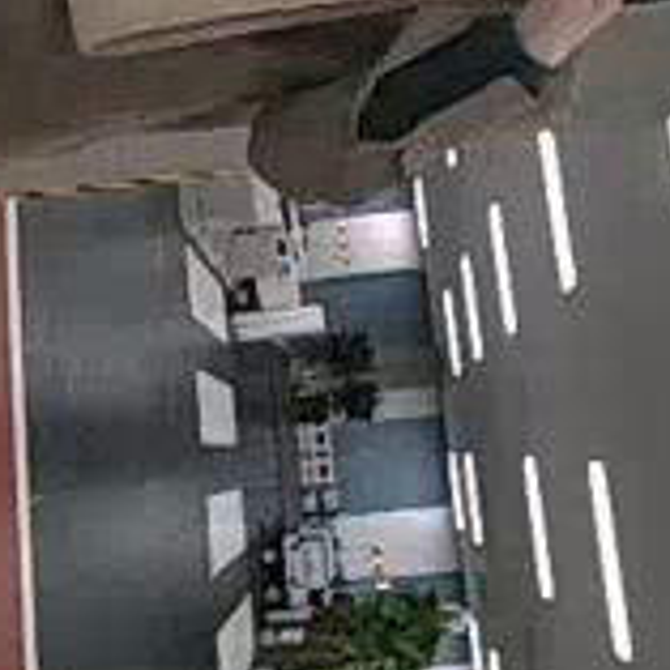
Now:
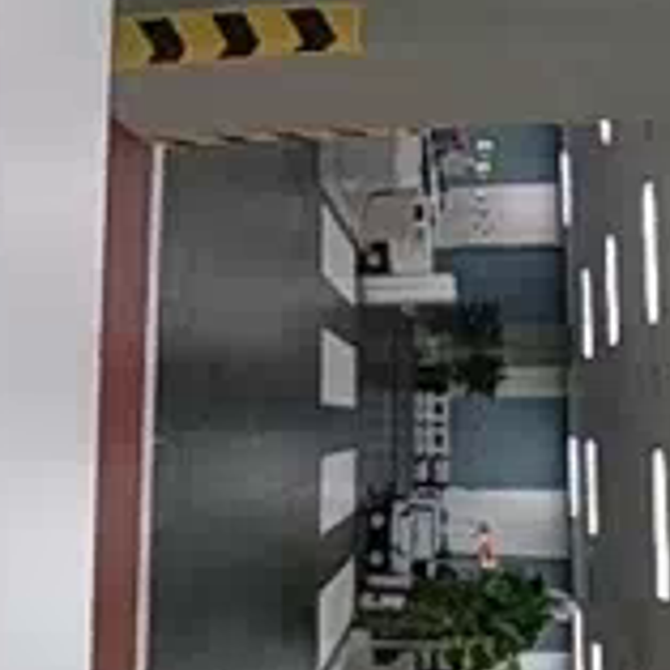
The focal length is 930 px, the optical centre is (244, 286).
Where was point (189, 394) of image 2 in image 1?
[62, 448]
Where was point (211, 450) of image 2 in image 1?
[90, 504]
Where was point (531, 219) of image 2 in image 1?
[391, 246]
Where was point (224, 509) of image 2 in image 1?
[109, 562]
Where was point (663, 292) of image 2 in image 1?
[517, 305]
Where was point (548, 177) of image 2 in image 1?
[403, 204]
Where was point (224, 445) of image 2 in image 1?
[104, 497]
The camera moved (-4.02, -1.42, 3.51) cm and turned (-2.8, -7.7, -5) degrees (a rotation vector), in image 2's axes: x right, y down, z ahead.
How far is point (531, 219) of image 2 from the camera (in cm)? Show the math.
Same point in image 1: (391, 246)
Lens distortion: small
With the camera's turn undone = (391, 246) rotated by (2.8, 7.7, 5) degrees = (528, 217)
Parallax in x = 528 - 531 = -3 px, too small to triangulate
Estimated depth ≈ 1420.0 cm
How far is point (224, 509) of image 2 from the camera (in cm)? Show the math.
Same point in image 1: (109, 562)
Lens distortion: small
With the camera's turn undone = (109, 562) rotated by (2.8, 7.7, 5) degrees = (215, 503)
Parallax in x = 215 - 224 = -9 px, too small to triangulate
Estimated depth ≈ 409.7 cm
